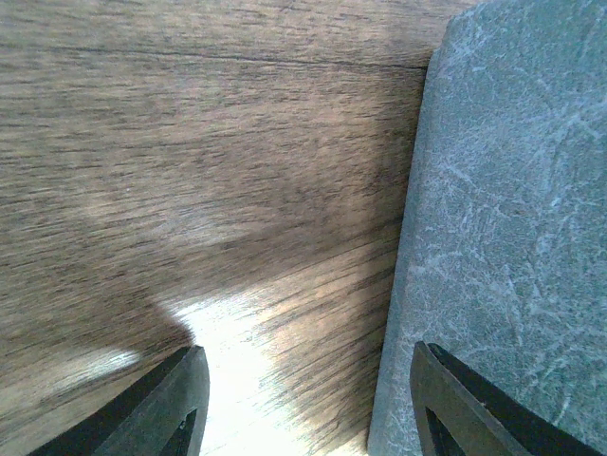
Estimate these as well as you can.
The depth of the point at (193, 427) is 8.4 cm.
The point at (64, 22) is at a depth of 6.5 cm.
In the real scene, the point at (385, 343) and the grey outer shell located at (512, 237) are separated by 6.6 cm, point to point.
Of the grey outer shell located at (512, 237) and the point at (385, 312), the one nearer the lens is the grey outer shell located at (512, 237).
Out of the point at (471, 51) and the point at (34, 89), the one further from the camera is the point at (471, 51).
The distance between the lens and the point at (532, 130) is 7.9 cm.
